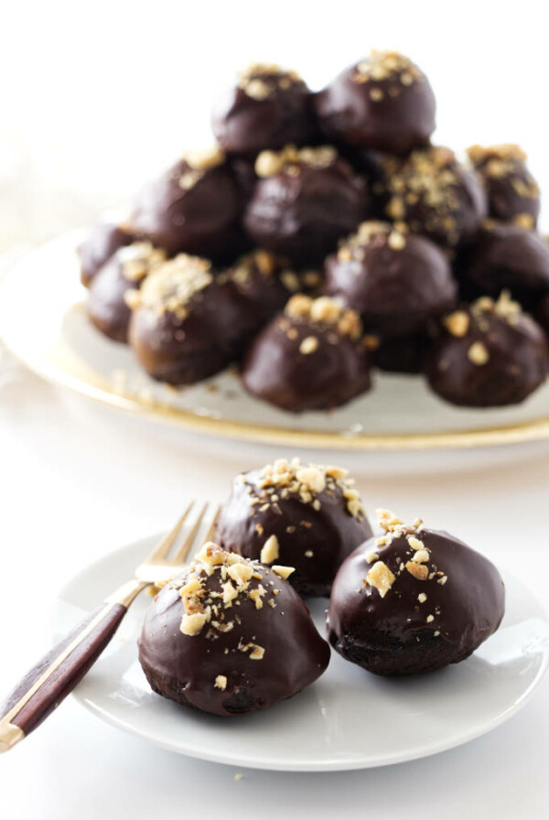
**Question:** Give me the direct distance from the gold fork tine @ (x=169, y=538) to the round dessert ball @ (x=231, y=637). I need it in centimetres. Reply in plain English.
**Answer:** Approximately 7 centimetres.

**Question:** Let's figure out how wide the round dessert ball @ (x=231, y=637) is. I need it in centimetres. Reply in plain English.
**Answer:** I'd say 4 centimetres.

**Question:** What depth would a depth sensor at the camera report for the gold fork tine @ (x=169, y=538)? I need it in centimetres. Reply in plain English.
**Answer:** About 41 centimetres.

